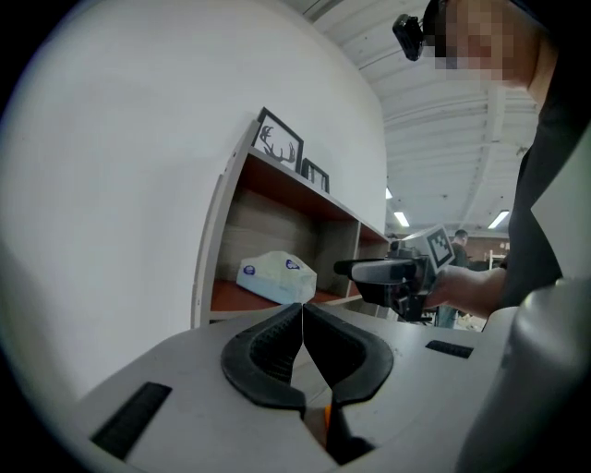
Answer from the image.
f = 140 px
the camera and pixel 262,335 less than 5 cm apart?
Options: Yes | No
No
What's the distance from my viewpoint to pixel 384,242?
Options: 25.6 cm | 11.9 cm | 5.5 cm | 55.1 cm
55.1 cm
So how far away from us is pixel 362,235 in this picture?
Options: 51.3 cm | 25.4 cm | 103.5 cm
51.3 cm
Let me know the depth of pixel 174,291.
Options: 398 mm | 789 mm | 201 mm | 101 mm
201 mm
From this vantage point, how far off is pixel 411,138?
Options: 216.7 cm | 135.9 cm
135.9 cm
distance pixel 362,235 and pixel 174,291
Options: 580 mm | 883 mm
580 mm
